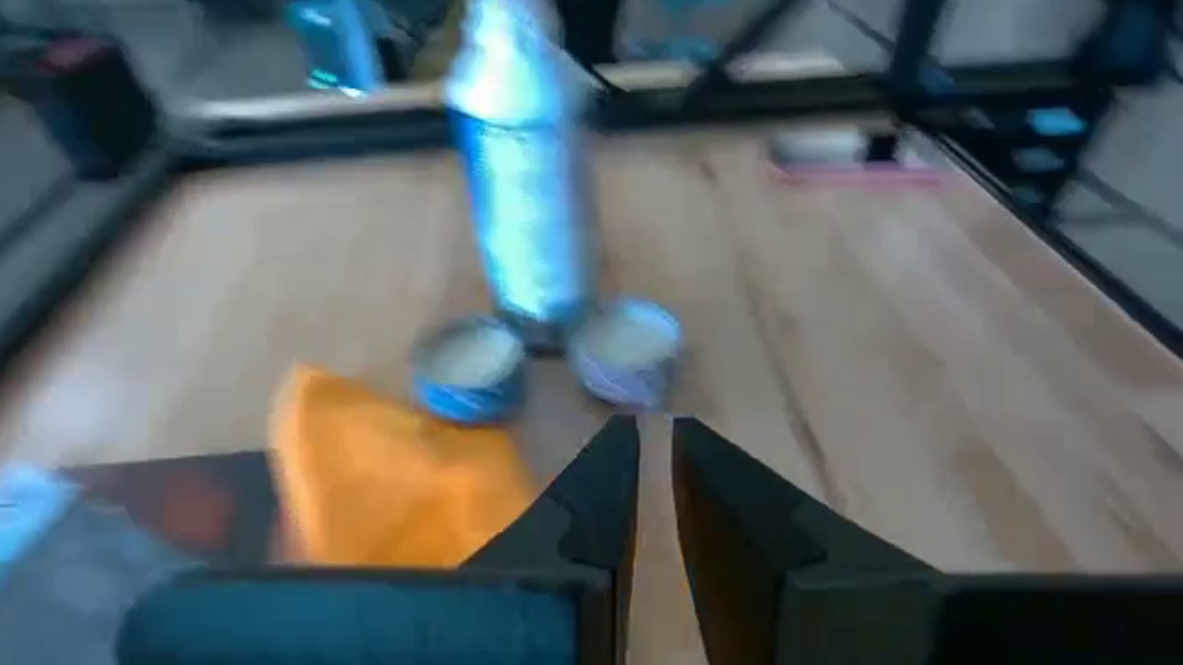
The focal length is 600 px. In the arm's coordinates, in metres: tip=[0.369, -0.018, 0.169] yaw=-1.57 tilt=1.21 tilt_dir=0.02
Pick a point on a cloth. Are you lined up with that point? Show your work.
Cloth: pixel (378, 483)
Where the gripper would land if lowered straight down: below the picture
Offset right in the picture ≈ -0.124 m
Offset up in the picture ≈ 0.103 m
Picture right, in the arm's axes = (cos(yaw), sin(yaw)) = (cos(-1.57), sin(-1.57)) = (0.001, -1.000)
Picture up, in the arm's axes = (-sin(yaw), cos(yaw)) = (1.000, 0.001)
Move = offset right × picture right + offset up × picture up = -0.124 × (0.001, -1.000) + 0.103 × (1.000, 0.001) = (0.103, 0.124) m
Goal = tip + move = (0.369, -0.018) + (0.103, 0.124) = (0.472, 0.106) m
Distance to move = √(0.103² + 0.124²) = 0.161 m
Lined up (within 0.02 m)? 0.161 ≥ 0.02, so no
